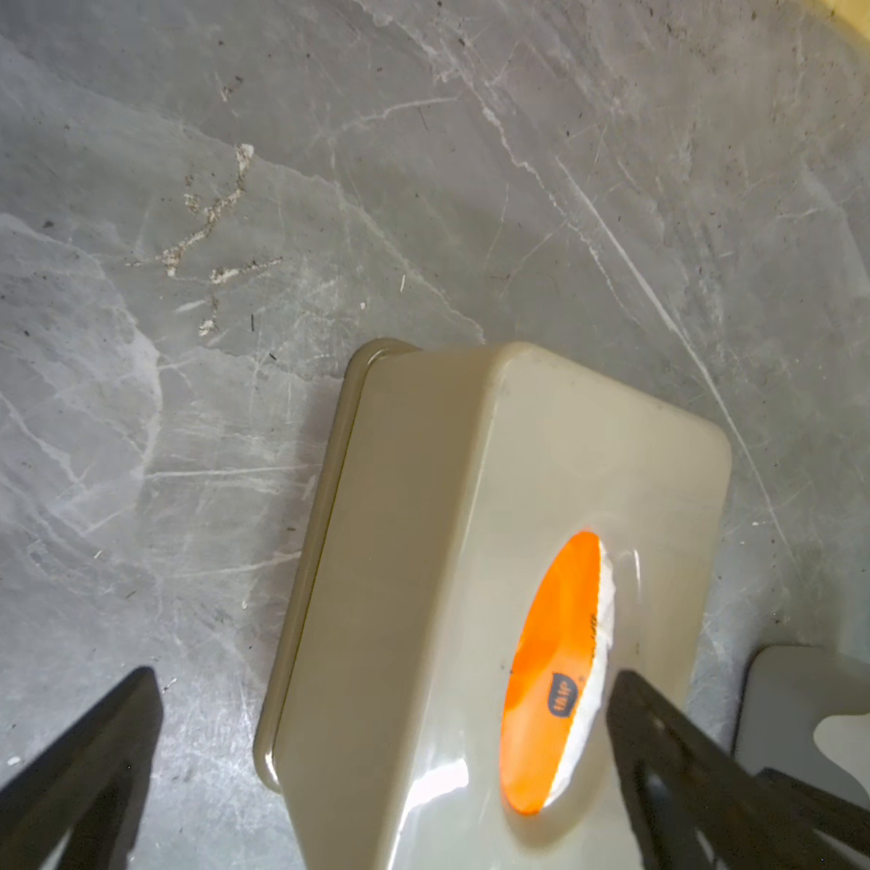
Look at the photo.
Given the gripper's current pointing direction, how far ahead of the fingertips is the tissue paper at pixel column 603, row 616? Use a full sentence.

Looking down the gripper's axis, the fingertips are behind the tissue paper at pixel column 603, row 616 by 66 millimeters.

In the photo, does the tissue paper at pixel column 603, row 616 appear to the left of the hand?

no

